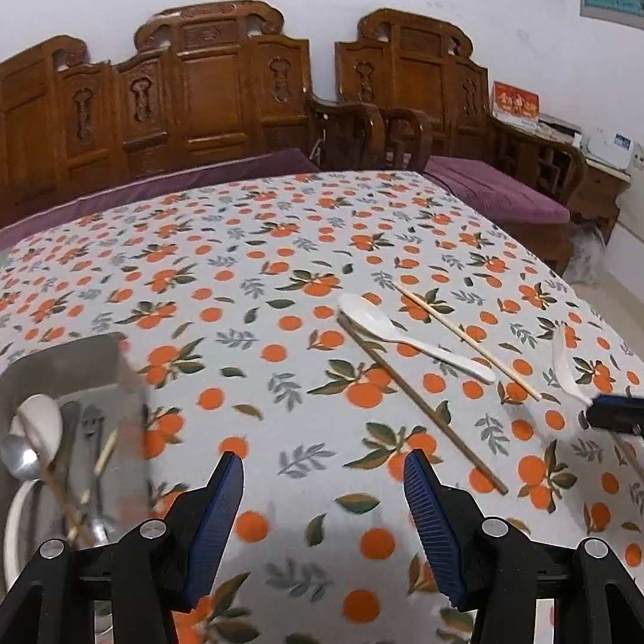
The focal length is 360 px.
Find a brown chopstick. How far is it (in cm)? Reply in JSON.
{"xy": [444, 428], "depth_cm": 25.6}
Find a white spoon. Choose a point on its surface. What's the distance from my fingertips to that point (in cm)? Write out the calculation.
Where the fingertips would meet: pixel (323, 461), depth ≈ 13.1 cm
White spoon: pixel (362, 313), depth ≈ 31.9 cm
Ahead = object depth - fingertip depth = 31.9 - 13.1 = 18.8 cm
Right of the fingertips ≈ 3.4 cm
Down from the fingertips ≈ -8.3 cm
Straight-line distance = √(ahead² + right² + down²) = √(18.8² + 3.4² + (-8.3)²) = 20.8 cm
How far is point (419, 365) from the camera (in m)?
0.299
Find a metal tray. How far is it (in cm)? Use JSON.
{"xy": [88, 372], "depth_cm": 24.7}
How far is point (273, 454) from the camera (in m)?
0.238
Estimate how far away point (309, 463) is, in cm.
23.5
